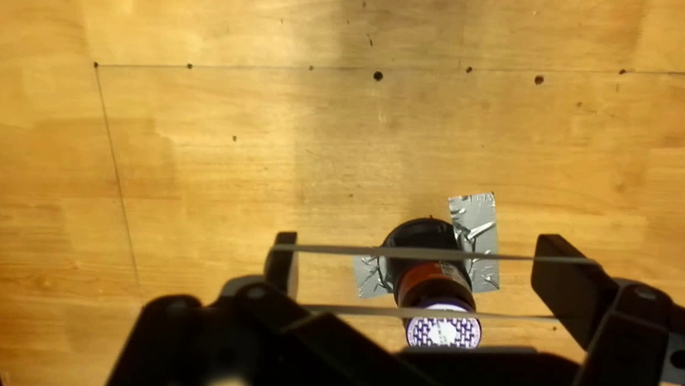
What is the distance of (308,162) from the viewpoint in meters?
0.499

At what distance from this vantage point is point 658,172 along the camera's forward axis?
0.477m

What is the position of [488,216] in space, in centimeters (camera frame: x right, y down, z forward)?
(16.4, 2.7, 50.4)

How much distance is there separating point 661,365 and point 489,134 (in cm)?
41.3

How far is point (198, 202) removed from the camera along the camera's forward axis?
525 mm

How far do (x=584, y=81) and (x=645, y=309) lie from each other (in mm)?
407

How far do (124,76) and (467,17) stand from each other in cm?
36.6

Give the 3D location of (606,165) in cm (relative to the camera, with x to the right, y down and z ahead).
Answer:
(28.1, -2.9, 47.8)

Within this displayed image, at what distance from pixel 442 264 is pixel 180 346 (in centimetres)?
38.1

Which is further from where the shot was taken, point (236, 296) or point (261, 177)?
point (261, 177)

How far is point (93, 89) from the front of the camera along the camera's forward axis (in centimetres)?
48.5

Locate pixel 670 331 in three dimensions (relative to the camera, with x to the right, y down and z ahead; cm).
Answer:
(7.5, 3.2, 10.4)

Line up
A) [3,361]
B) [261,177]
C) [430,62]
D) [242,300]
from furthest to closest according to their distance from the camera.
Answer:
[3,361] → [261,177] → [430,62] → [242,300]

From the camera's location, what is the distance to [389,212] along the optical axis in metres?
0.512

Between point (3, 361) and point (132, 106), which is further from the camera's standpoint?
point (3, 361)

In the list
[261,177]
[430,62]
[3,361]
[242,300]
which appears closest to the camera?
[242,300]

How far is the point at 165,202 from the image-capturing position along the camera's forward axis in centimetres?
52.8

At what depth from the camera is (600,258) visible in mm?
513

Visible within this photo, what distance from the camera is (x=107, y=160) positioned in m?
0.514

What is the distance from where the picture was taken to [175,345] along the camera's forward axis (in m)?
0.093

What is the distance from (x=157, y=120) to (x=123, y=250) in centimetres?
18.1

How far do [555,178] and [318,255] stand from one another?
0.918 feet

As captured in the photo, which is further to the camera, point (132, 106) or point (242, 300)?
point (132, 106)
